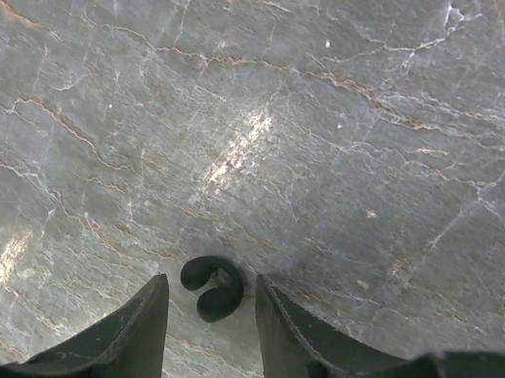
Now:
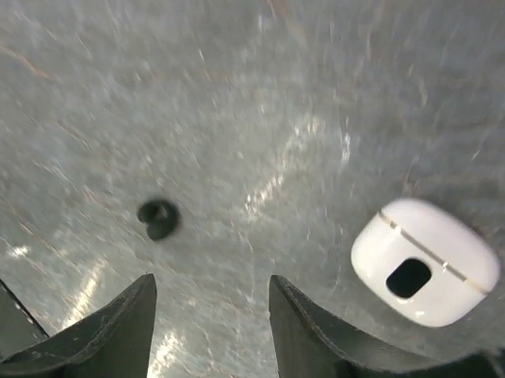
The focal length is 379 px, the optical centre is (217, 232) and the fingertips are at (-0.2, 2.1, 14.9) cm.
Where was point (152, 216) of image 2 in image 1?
[202, 279]
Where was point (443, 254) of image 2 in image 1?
out of view
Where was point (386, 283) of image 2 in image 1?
out of view
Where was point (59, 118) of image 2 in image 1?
[47, 98]
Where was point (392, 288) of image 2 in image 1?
out of view
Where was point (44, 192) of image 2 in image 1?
[8, 206]
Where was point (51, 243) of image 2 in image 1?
[13, 284]
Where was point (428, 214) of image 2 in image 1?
out of view
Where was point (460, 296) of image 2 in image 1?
out of view
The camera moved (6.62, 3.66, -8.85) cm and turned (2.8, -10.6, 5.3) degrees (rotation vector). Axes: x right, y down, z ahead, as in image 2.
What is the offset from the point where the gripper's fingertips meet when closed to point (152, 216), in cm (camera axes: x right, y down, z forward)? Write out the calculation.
Same point in image 1: (202, 279)
Lens distortion: small
Without the rotation = (202, 279) rotated by (-2.8, 10.6, -5.3) degrees = (278, 297)
Parallax in x = 278 - 152 = 126 px
Pixels from centre = 278 - 217 = 61 px
Depth = (focal length · move right - pixels from centre · move ahead) / parallax = (379 · 6.62 - 61 · (-8.85)) / 126 = (2508.98 - (-539.85)) / 126 = 3048.83 / 126 = 24.2 cm
Right of the camera = (x - centre x) · depth / focal length = (152 - 217) · 24.2 / 379 = -4.2 cm
Down from the camera = (y - centre y) · depth / focal length = (216 - 232) · 24.2 / 379 = -1.0 cm
Offset = (right, down, depth) - fingertips = (-4.2, -1.0, 24.2) - (-0.2, 2.1, 14.9) = (-4.0, -3.1, 9.3) cm
Would the fingertips close on that exact spot? no
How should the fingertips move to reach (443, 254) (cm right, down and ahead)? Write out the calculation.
Same point in image 1: out of view, so can't triangulate
Depth ≈ 14.9 cm
Right of the camera = (x - centre x) · depth / focal length = (443 - 217) · 14.9 / 379 = 8.9 cm
Down from the camera = (y - centre y) · depth / focal length = (254 - 232) · 14.9 / 379 = 0.9 cm
Offset = (right, down, depth) - fingertips = (8.9, 0.9, 14.9) - (-0.2, 2.1, 14.9) = (9.1, -1.2, 0.0) cm
Would the fingertips close on that exact spot? no
